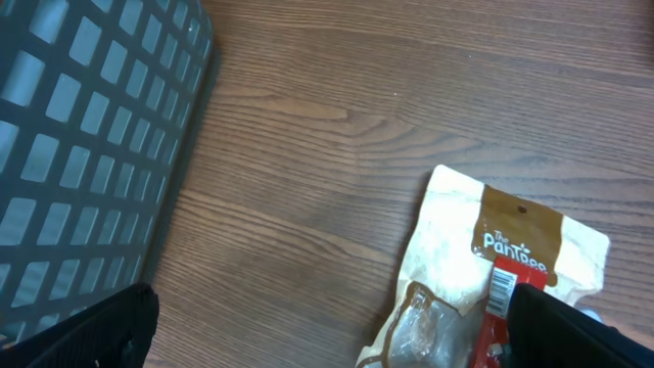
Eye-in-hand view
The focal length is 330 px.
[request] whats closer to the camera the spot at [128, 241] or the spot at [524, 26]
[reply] spot at [128, 241]
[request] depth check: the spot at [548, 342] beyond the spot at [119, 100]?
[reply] No.
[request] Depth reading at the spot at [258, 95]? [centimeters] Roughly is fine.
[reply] 36
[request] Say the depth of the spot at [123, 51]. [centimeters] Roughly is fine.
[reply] 22
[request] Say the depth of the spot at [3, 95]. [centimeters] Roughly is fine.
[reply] 16
